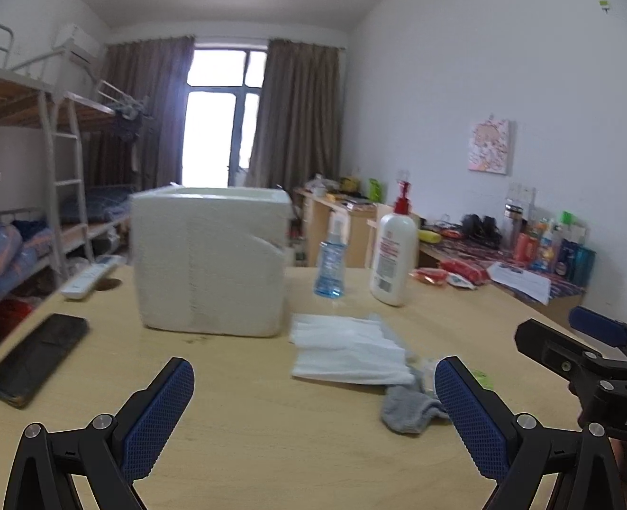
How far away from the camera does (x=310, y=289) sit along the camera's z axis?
0.496 metres

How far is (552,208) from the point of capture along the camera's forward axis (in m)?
0.935

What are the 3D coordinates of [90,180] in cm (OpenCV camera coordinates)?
(-292.7, -103.7, 293.0)

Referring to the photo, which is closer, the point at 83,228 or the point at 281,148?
the point at 83,228

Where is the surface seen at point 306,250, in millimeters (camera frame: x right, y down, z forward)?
(-63, -45, 2814)

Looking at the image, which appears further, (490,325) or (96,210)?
(96,210)

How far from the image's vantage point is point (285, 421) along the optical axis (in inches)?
8.31

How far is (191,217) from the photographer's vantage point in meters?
0.280

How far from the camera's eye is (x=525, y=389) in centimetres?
25.3

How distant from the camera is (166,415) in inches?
3.08

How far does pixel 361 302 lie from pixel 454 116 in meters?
1.656

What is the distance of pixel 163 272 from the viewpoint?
29.2 centimetres

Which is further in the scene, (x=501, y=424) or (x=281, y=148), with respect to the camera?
(x=281, y=148)

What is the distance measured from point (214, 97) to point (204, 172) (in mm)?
1025

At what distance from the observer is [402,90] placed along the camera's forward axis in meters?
2.125

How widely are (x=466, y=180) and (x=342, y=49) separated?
10.050 ft

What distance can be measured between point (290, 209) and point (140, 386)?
0.757 feet

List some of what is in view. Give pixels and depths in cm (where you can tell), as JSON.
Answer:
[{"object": "remote", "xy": [89, 278], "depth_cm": 38.1}, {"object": "white folded cloth", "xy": [349, 347], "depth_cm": 27.9}, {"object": "blue spray bottle", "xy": [331, 259], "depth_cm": 45.9}, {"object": "white foam box", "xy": [212, 259], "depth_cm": 29.7}, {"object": "black phone", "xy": [39, 359]}, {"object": "grey sock", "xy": [406, 411], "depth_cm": 21.4}]
